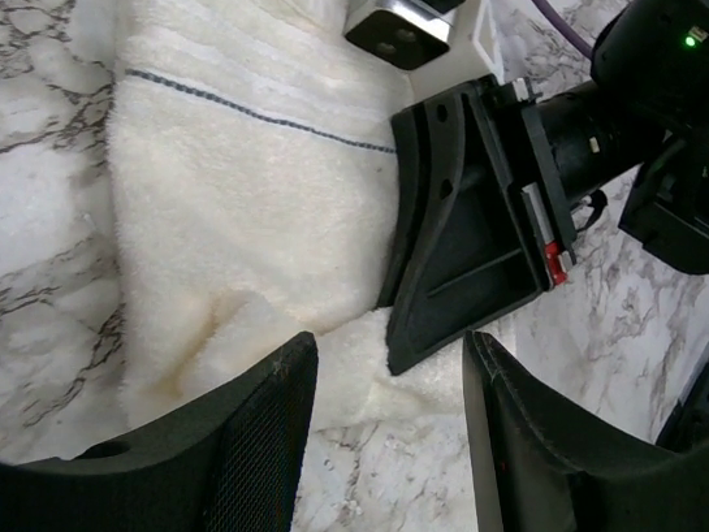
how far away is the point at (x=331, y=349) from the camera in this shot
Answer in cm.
22.6 centimeters from the camera.
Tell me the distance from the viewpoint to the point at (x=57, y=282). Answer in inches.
7.9 inches, roughly.
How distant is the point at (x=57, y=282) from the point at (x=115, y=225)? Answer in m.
roughly 0.027 meters
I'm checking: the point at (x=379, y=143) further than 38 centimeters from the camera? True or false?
False
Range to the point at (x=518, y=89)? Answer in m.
That's 0.230 meters.
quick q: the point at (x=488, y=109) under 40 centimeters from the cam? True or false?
True
